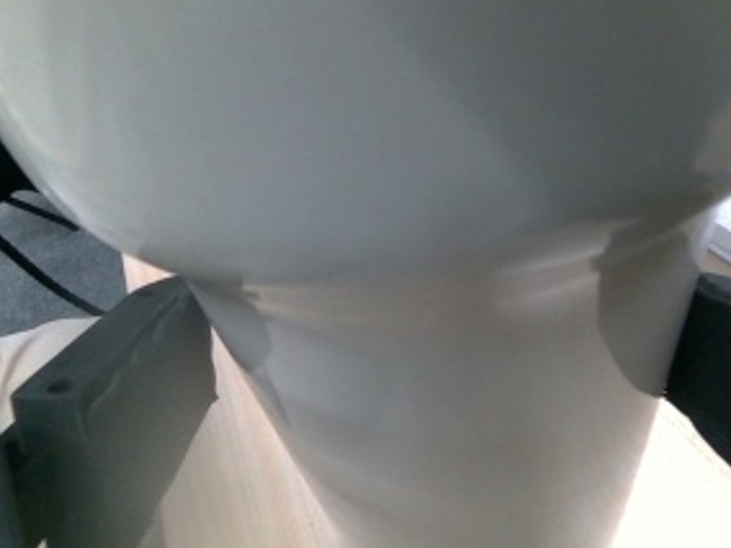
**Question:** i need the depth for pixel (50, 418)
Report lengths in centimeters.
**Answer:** 6.6cm

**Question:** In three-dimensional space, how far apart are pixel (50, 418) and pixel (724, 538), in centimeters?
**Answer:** 16.9cm

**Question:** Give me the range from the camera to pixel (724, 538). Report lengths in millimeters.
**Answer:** 150mm

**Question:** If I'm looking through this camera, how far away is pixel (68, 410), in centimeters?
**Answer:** 6.6cm

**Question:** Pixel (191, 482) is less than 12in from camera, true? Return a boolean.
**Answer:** true

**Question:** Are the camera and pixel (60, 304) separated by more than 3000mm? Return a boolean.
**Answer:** false

